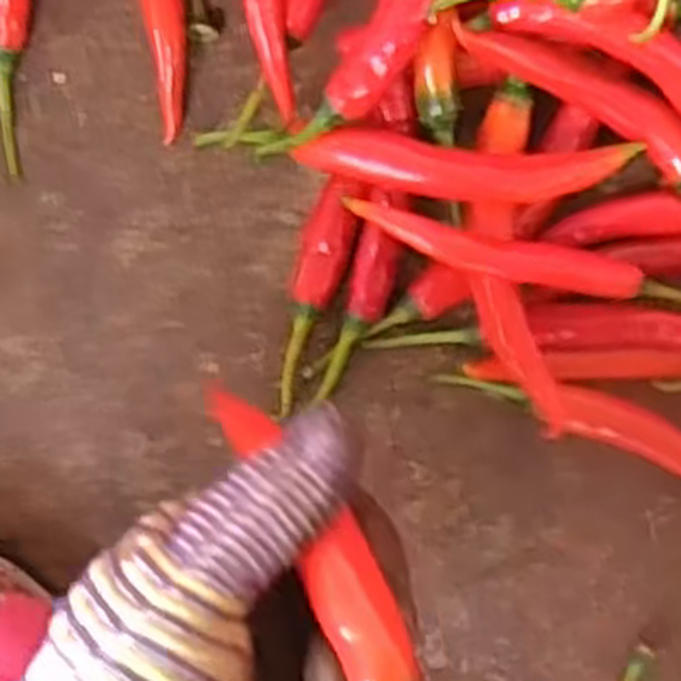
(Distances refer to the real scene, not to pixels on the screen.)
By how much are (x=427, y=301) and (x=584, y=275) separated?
5.8 cm

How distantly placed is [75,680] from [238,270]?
0.671ft

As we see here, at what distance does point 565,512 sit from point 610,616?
43 mm

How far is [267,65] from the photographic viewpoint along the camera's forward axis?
0.38 m

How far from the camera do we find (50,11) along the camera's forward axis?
42.1 cm

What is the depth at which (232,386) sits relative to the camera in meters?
0.42

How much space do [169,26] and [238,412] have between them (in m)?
0.14

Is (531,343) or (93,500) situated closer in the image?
(531,343)

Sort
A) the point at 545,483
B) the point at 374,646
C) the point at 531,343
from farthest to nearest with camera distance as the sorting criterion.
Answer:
the point at 545,483 > the point at 531,343 > the point at 374,646

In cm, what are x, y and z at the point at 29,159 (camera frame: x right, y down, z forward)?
(-11.4, -6.6, 42.4)

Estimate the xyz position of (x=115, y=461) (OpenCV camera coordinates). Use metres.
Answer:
(-0.084, 0.045, 0.426)

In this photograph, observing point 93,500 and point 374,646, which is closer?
point 374,646

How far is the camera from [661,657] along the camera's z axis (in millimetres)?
419

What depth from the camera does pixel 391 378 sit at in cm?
41.6

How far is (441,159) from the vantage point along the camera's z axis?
0.38 metres

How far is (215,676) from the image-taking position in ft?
0.80

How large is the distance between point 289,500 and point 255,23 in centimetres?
18.7

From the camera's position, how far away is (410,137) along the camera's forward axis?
0.39m

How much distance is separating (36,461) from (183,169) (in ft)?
0.39

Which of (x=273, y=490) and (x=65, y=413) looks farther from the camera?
(x=65, y=413)

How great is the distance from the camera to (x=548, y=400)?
38.3cm

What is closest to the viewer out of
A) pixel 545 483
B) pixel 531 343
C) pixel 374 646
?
pixel 374 646

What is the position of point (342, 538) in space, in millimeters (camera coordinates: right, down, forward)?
(0, 47, 267)
